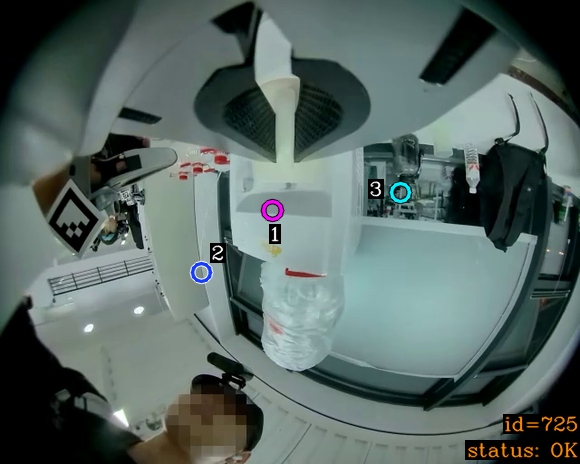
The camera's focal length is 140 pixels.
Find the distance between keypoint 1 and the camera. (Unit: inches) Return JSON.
{"answer_in": 10.5}
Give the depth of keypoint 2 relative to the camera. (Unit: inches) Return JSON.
{"answer_in": 49.2}
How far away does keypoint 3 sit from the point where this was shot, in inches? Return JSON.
{"answer_in": 27.5}
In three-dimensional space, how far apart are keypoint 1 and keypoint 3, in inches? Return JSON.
{"answer_in": 34.3}
